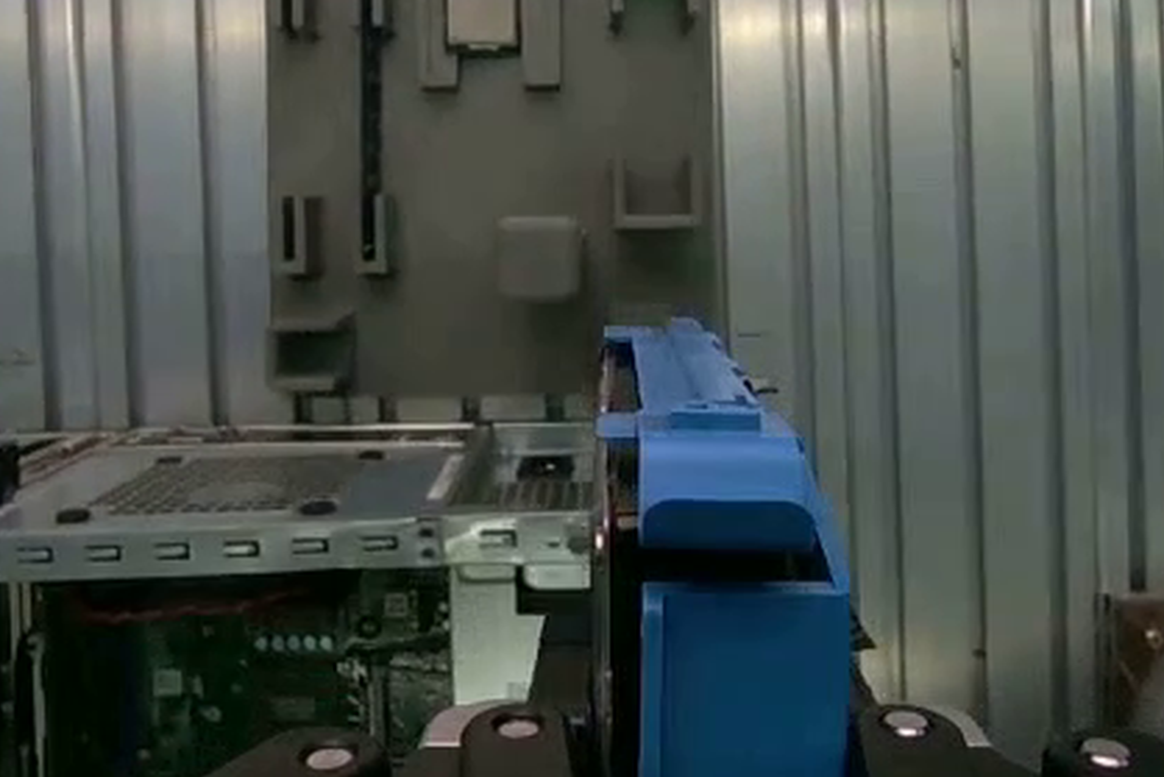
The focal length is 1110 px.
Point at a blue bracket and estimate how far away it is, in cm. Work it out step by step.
Position in the image: (747, 675)
Edges: (643, 596), (848, 577)
Size in pixels = sqrt((848 - 643)**2 + (596 - 577)**2) = 206 px
Actual size ~ 2.2 cm
Distance from the camera = focal length * actual size / size in pixels = 1110 * 2.2 / 206 = 11.9 cm
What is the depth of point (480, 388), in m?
0.520
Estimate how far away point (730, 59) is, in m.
0.526
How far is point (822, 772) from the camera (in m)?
0.111
